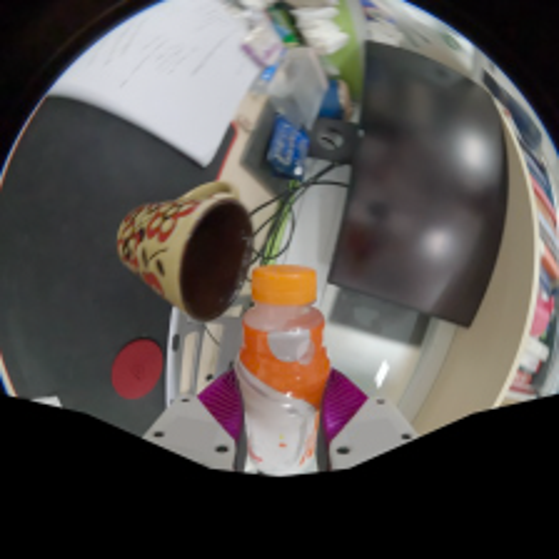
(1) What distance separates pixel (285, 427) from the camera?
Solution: 10.3 centimeters
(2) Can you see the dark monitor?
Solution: yes
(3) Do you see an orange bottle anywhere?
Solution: yes
